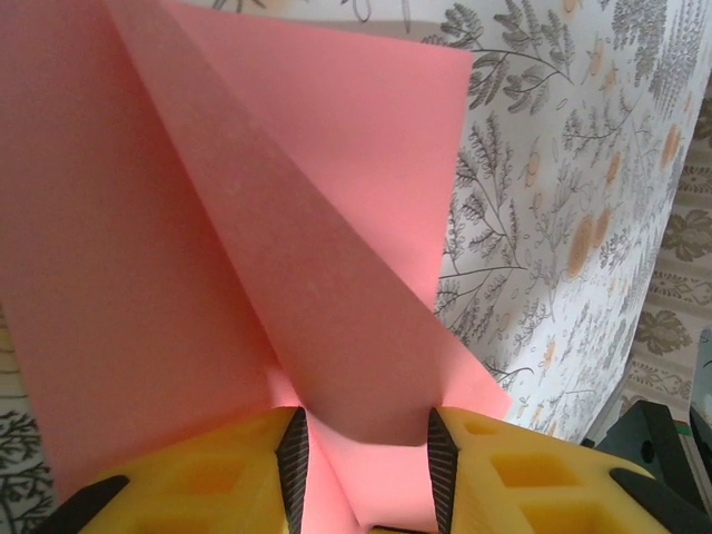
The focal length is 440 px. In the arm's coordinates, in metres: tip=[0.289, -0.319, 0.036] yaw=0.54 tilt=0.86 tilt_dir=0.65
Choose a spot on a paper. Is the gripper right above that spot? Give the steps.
Paper: pixel (145, 312)
Spot straight below the gripper: (355, 418)
Error right in the image ≈ -0.033 m
Error up in the image ≈ 0.034 m
Image right, in the arm's axes = (cos(yaw), sin(yaw)) = (cos(0.54), sin(0.54)) = (0.858, 0.514)
Image up, in the arm's axes = (-sin(yaw), cos(yaw)) = (-0.514, 0.858)
Move = error right * image right + error up * image up = -0.033 * (0.858, 0.514) + 0.034 * (-0.514, 0.858) = (-0.046, 0.012) m
Target = tip + move = (0.289, -0.319) + (-0.046, 0.012) = (0.243, -0.307) m
Distance to move = sqrt((-0.046)^2 + 0.012^2) = 0.048 m
Lined up (within 0.02 m)? 0.048 >= 0.02, so no
